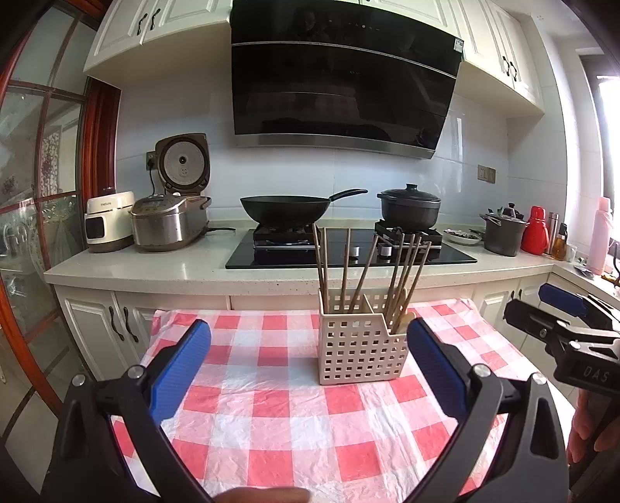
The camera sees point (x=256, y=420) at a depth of 28.0 cm.
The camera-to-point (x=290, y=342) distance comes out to 46.5 cm.
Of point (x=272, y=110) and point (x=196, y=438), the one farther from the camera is point (x=272, y=110).
